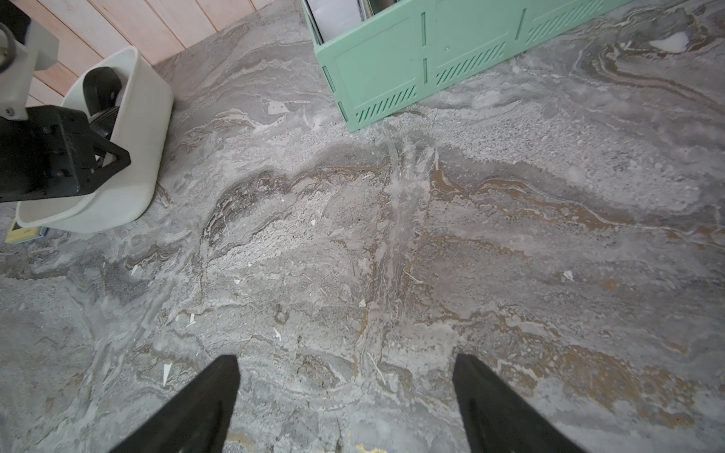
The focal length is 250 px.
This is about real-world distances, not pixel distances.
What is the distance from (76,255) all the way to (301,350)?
0.385m

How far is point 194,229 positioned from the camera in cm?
29.9

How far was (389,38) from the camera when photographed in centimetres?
19.5

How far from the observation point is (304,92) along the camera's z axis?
31.3 centimetres

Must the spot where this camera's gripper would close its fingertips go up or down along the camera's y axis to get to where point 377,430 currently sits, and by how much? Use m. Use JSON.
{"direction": "down", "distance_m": 0.085}

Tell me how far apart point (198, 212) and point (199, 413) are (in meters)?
0.279

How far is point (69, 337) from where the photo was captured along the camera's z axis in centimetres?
31.1

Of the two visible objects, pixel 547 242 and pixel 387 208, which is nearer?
pixel 547 242

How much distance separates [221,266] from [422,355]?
0.686 feet

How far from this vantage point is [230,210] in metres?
0.289

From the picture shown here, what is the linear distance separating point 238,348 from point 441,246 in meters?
0.197

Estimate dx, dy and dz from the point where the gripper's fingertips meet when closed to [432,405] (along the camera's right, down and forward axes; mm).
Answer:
(57, 65, 77)

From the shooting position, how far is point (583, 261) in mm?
170

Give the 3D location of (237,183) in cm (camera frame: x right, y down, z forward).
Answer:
(-13.1, -4.4, 30.0)

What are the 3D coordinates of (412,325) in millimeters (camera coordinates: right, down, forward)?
(49, 73, 192)

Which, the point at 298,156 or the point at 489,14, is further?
the point at 298,156

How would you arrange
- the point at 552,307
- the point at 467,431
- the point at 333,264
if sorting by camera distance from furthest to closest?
1. the point at 333,264
2. the point at 552,307
3. the point at 467,431

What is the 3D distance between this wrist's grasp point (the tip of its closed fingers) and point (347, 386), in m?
0.117

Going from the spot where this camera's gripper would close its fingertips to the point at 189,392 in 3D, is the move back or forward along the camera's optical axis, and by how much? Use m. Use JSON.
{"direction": "back", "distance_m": 0.022}

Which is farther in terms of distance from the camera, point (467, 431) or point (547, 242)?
point (547, 242)

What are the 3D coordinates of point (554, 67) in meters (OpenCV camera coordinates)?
(0.180, -0.126, 0.220)

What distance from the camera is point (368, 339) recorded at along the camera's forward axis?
0.650 ft

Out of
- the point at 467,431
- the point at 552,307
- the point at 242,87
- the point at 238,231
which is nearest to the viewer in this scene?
the point at 467,431

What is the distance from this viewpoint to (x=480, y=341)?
0.175 metres

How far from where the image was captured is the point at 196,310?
0.844ft

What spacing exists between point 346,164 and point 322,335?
153 mm

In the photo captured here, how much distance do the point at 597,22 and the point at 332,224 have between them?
11.19 inches
